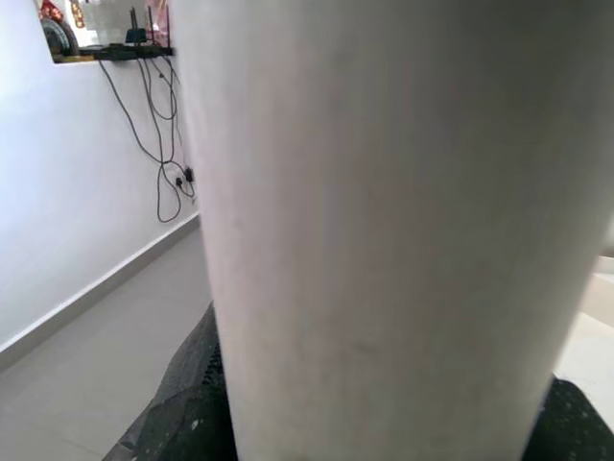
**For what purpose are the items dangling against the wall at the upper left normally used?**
Carrying electrical power or signals

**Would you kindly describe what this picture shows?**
The picture shows a close, blurred view of a large pale object with a smooth surface, with dark shapes at the lower edges and, behind it, a grey floor and a white wall where dark cables hang from a ledge.

**In this picture, how far from the camera is the point at pixel <384, 222>? Tell me briefly.**
Roughly 4.5 cm.

**How far is it from the point at pixel <384, 222> over to point <263, 317>? Tell me briefly.**
Just about 2.2 cm.

**i need the depth for point <263, 317>
Tell me briefly.**
Depth: 5.5 cm.

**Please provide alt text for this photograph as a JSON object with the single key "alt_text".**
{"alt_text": "A large, pale, smooth object fills the centre of the view, with a white wall, hanging dark cables and a grey floor to the left."}

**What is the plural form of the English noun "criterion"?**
Criteria

